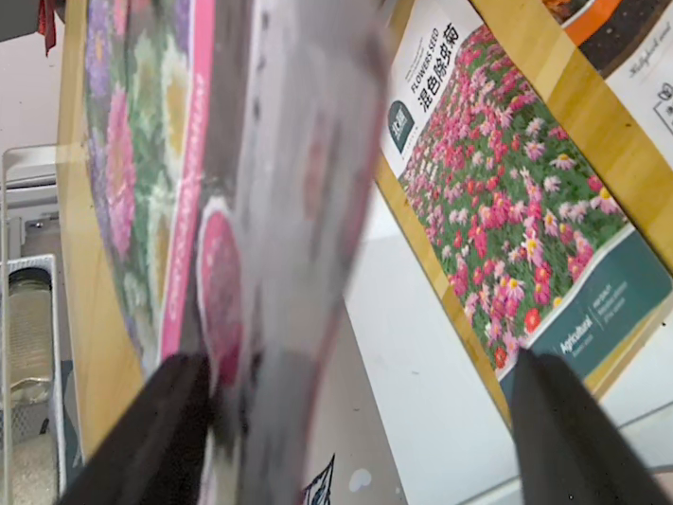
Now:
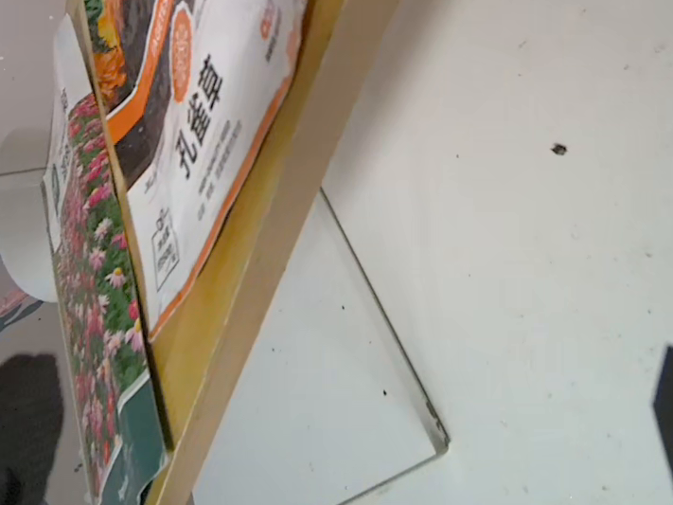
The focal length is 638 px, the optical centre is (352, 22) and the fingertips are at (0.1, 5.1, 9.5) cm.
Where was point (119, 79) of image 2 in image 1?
out of view
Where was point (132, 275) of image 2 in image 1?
[583, 157]
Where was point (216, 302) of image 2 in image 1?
out of view
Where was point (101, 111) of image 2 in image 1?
[512, 33]
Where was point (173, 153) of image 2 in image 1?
out of view
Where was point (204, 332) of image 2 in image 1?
out of view
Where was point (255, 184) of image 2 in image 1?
out of view
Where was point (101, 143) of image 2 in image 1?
[517, 58]
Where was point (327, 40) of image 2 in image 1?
out of view
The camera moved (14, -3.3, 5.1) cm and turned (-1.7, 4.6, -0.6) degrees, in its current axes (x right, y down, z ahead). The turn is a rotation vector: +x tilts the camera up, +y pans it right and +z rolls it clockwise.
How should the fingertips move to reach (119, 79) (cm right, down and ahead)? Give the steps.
In image 1: out of view, so can't triangulate
Depth ≈ 20.6 cm
Right of the camera = (x − centre x) × depth / focal length = (119 − 352) × 20.6 / 638 = -7.5 cm
Down from the camera = (y − centre y) × depth / focal length = (79 − 22) × 20.6 / 638 = 1.8 cm
From the fingertips = (right, down, depth) − fingertips = (-7.5, 1.8, 20.6) − (0.1, 5.1, 9.5) = (-7.6, -3.3, 11.1) cm
Would the fingertips close on that exact spot? no
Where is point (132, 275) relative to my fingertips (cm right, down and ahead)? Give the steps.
In image 1: (583, 157)
Lens distortion: small
Without the rotation = (583, 157) rotated by (1.7, -4.6, 0.6) degrees = (524, 136)
Parallax in x = 524 − 132 = 392 px
Pixels from centre = 524 − 352 = 172 px
Depth = (focal length × move right − pixels from centre × move ahead) / parallax = (638 × 14 − 172 × 5.1) / 392 = (8932 − 877.2) / 392 = 8054.8 / 392 = 20.5 cm
Right of the camera ≈ -7.1 cm
Down from the camera ≈ 7.6 cm
From the fingertips = (right, down, depth) − fingertips = (-7.1, 7.6, 20.5) − (0.1, 5.1, 9.5) = (-7.2, 2.5, 11.0) cm
Would the fingertips close on that exact spot? no
